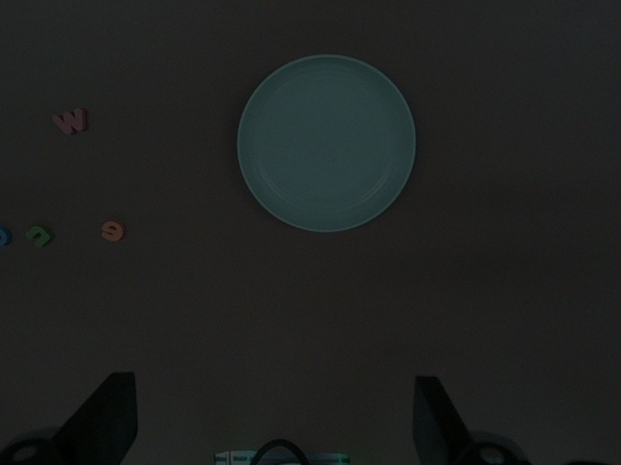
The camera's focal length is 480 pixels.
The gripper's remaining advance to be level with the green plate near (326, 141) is 39.5 cm.
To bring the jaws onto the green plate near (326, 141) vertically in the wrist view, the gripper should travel 9.9 cm up.
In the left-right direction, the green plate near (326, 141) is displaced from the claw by 3.3 cm right.
